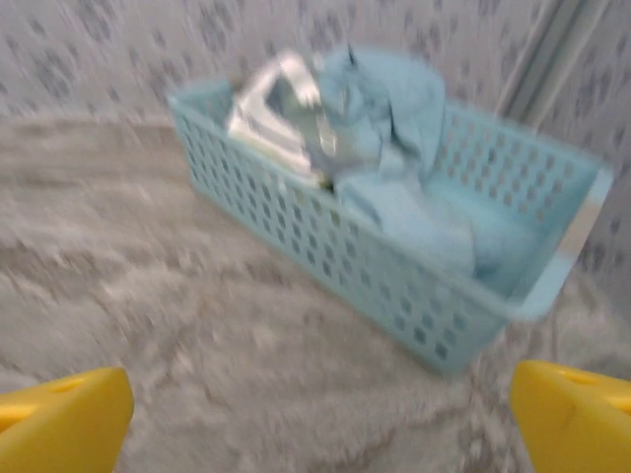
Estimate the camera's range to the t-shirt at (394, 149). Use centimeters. 36 centimeters.
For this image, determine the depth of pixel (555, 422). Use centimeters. 8 centimeters.
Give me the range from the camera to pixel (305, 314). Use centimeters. 26 centimeters.
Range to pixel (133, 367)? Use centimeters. 22 centimeters.
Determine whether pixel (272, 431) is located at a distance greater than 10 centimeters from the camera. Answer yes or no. Yes.
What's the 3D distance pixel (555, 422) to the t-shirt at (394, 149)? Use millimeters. 309 millimeters.
